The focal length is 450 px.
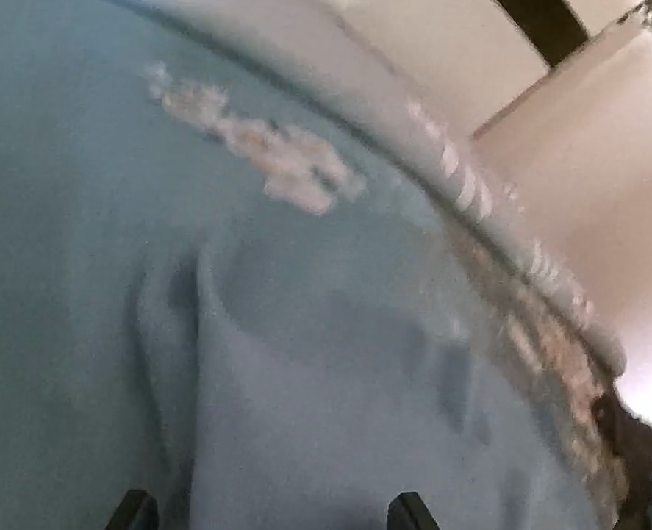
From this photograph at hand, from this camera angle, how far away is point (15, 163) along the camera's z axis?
0.562 feet

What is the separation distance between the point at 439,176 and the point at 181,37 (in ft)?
1.218

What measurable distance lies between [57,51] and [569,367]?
0.807m

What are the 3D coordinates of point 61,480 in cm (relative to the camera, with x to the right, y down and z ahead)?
(-7.8, 6.1, 10.6)

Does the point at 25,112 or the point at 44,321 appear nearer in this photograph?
the point at 44,321

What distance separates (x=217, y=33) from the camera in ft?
1.449

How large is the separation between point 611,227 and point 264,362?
9.046 ft

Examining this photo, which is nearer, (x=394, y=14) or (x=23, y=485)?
(x=23, y=485)

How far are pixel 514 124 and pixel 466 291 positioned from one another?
3342 millimetres

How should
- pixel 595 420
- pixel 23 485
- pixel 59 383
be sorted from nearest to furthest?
1. pixel 23 485
2. pixel 59 383
3. pixel 595 420

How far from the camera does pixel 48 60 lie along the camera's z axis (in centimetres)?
24.4

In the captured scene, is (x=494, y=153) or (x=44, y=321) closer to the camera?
(x=44, y=321)

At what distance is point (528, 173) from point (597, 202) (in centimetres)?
63.6

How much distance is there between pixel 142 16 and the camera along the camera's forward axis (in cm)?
39.7

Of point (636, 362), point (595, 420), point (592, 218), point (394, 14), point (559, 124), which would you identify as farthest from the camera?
point (559, 124)

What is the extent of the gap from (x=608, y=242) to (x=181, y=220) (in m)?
2.692

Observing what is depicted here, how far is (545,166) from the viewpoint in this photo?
2894mm

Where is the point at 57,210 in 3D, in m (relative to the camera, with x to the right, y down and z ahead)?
(-0.114, -0.030, 0.173)

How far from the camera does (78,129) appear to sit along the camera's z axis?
218 mm

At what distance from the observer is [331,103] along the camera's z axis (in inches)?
20.41

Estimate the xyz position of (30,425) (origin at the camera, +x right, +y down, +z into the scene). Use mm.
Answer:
(-90, 45, 110)

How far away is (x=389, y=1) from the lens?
5.089 ft

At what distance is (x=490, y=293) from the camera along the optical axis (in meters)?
0.543
